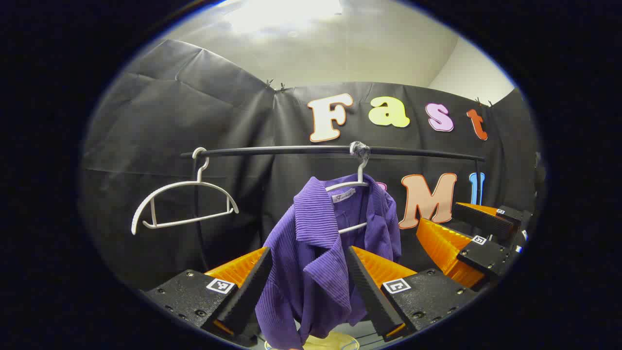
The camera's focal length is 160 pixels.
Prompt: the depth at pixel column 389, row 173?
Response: 25.7 in

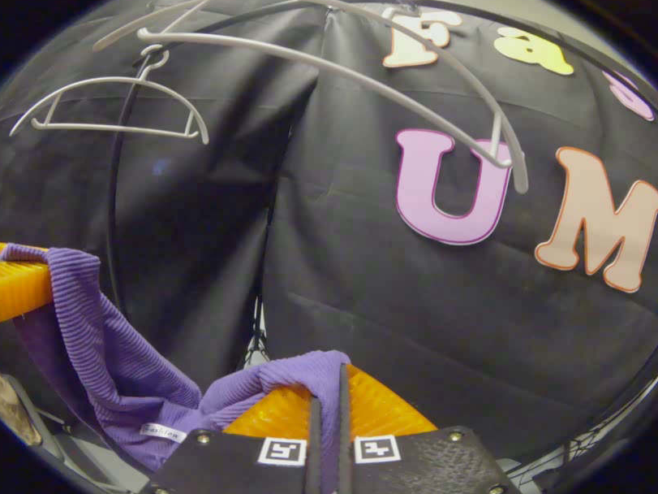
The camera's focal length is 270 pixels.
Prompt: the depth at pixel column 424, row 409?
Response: 20.7 in

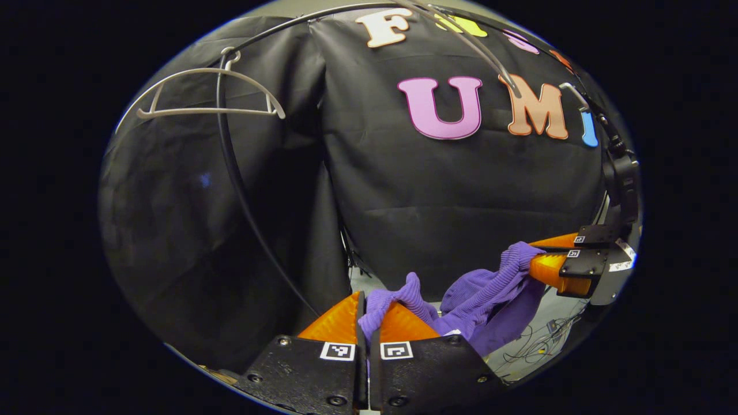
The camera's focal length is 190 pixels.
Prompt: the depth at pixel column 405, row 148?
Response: 22.5 in

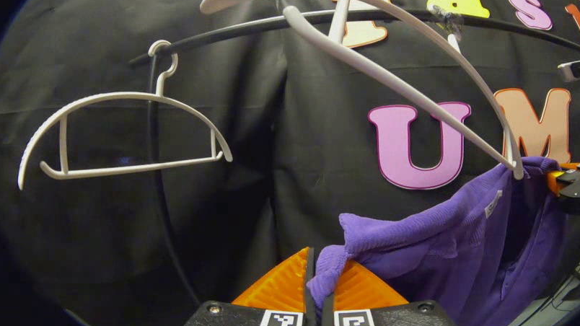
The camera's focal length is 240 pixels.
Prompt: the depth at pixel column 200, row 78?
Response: 19.7 in

